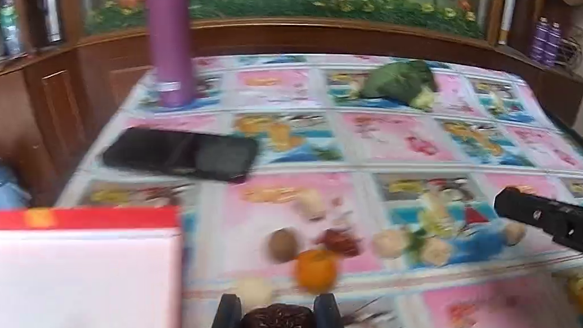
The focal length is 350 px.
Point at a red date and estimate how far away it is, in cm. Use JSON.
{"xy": [341, 242], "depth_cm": 25.9}
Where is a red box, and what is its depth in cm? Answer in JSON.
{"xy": [16, 221], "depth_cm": 23.6}
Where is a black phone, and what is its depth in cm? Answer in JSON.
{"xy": [182, 154], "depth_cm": 34.8}
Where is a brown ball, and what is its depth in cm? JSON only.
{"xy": [282, 245], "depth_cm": 25.0}
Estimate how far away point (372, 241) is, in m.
0.274
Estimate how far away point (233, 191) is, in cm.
32.2
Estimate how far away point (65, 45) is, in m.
1.110
